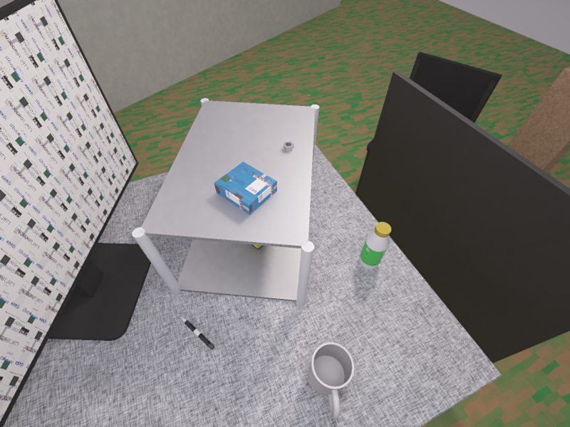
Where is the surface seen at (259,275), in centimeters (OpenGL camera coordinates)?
(-5.6, -13.8, -65.5)

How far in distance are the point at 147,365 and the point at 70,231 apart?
11.15 inches

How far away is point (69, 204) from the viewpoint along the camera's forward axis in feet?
1.73

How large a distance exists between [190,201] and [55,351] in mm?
397

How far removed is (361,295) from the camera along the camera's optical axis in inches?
24.97

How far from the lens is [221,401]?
51.0 centimetres

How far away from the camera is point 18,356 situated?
436mm

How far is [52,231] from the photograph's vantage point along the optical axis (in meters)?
0.49

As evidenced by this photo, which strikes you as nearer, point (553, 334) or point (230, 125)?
point (230, 125)

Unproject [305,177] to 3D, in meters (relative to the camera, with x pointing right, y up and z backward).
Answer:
(0.038, 0.068, -0.552)

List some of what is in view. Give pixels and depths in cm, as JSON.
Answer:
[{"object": "box", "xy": [246, 187], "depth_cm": 49.7}, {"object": "monitor", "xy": [57, 197], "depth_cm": 50.0}, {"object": "mug", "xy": [330, 373], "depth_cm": 53.5}, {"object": "bottle", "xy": [375, 245], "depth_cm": 60.6}]

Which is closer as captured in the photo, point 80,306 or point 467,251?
point 80,306

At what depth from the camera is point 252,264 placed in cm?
67.2

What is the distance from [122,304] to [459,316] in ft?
3.49

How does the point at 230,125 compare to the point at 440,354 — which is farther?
the point at 230,125

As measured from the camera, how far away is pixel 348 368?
499 mm

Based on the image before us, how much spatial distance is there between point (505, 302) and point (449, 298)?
0.22m

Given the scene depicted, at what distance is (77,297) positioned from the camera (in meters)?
0.62
